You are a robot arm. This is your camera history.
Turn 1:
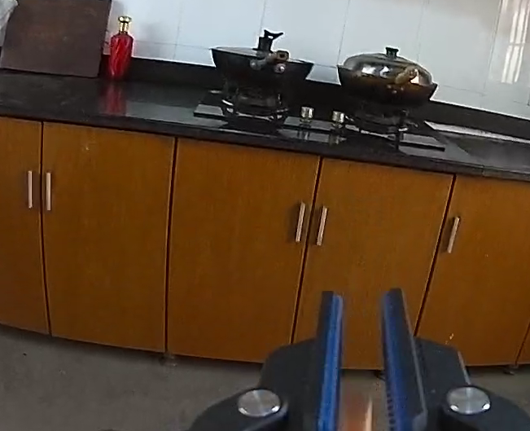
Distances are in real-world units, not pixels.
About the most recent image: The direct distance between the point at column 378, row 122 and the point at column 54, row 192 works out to 1.0 meters.
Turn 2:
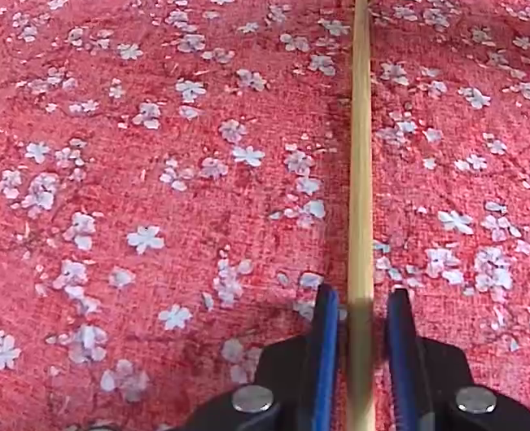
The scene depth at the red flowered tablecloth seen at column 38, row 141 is 0.2 meters.
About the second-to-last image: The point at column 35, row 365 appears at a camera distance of 1.4 meters.
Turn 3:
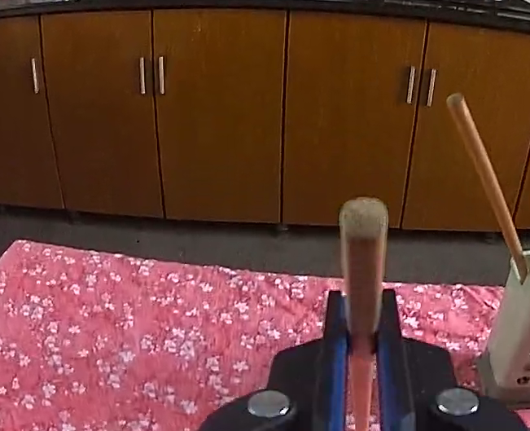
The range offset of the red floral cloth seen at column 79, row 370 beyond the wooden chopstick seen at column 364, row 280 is 0.3 meters.
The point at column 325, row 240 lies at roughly 1.7 meters from the camera.
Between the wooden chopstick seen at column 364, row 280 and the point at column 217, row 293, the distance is 0.4 meters.
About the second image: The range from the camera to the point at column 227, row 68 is 0.2 meters.
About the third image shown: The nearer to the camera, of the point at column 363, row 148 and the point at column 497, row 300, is the point at column 497, row 300.
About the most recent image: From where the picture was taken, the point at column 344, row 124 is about 1.4 meters away.
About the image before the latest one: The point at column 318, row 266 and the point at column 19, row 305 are 0.1 meters apart.
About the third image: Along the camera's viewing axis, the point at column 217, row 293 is 0.4 meters out.
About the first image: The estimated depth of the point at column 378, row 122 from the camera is 1.5 meters.
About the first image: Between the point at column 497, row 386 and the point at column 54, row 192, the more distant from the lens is the point at column 497, row 386.
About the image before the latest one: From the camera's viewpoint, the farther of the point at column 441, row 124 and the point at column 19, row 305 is the point at column 441, row 124.
